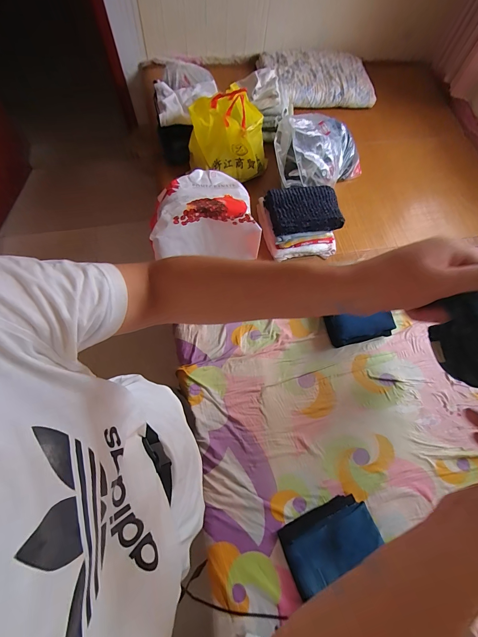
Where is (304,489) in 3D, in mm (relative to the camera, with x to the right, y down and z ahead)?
(203, 529, 863)

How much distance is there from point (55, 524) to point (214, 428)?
0.703 meters

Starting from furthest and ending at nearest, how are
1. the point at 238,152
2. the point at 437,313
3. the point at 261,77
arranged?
the point at 261,77, the point at 238,152, the point at 437,313

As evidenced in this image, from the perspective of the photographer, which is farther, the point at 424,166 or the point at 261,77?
the point at 424,166

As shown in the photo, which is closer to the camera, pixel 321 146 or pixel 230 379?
pixel 230 379

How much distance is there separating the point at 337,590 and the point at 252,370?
0.759 metres

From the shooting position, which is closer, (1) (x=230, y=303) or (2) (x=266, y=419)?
(1) (x=230, y=303)

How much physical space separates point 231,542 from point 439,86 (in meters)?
2.373

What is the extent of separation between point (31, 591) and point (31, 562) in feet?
0.052

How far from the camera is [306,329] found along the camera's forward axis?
1.077m

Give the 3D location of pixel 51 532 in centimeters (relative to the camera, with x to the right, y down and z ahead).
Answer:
(-14.5, 16.6, 21.6)

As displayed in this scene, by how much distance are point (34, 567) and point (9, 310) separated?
187 millimetres

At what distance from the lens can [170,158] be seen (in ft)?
4.638

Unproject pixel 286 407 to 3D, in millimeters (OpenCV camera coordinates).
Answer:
(162, 306, 956)

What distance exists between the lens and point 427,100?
5.080 feet

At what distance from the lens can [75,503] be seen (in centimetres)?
25.5

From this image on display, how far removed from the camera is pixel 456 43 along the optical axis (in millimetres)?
1453

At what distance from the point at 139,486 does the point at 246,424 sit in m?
0.594

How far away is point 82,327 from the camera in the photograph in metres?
0.268

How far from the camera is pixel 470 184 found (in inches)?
55.56

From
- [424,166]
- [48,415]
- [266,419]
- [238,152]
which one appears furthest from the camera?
[424,166]

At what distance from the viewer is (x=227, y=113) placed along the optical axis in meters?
1.052

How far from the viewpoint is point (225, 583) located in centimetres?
75.9
